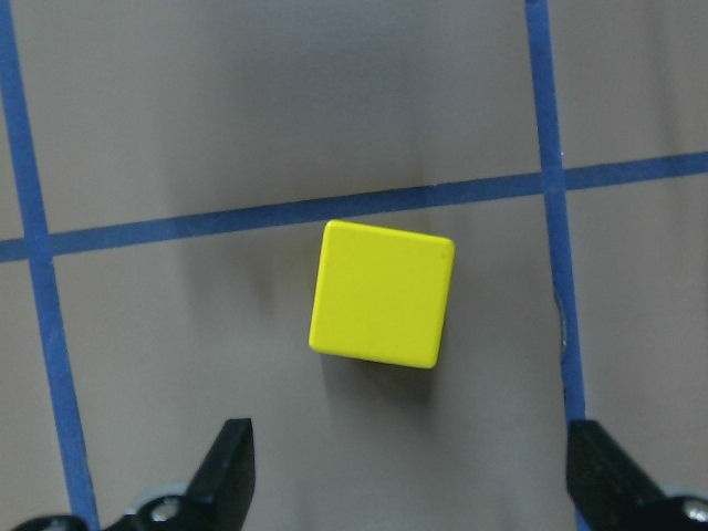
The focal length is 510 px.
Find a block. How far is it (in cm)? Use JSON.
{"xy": [382, 288], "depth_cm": 18.8}
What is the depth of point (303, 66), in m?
0.230
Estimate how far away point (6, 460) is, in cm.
23.5
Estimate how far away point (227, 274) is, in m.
0.234
